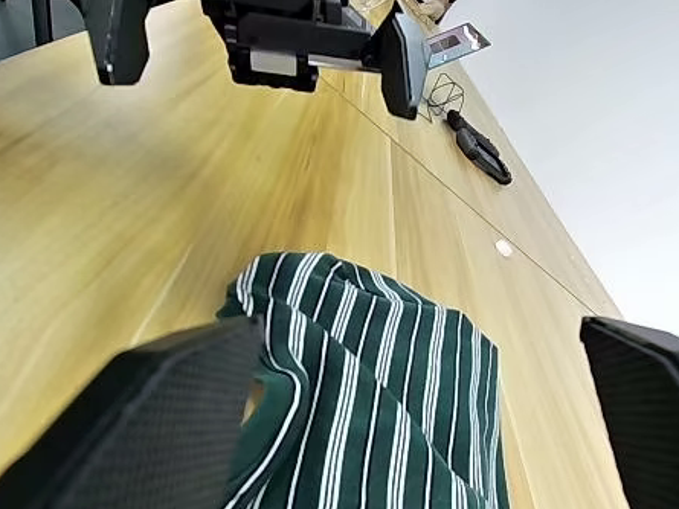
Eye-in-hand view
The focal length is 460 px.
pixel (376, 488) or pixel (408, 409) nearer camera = pixel (376, 488)
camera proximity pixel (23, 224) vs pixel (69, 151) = pixel (23, 224)
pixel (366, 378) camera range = 11 inches
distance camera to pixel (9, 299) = 9 inches
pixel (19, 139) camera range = 11 inches
